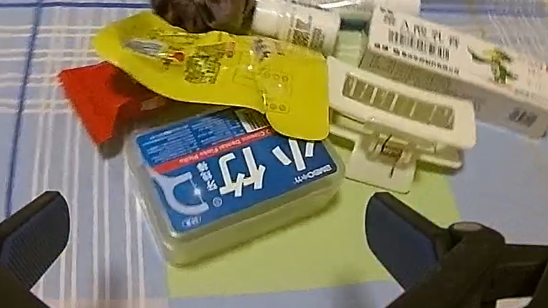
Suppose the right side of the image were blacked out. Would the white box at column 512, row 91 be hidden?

Yes

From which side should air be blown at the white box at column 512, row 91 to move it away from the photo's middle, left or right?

Left

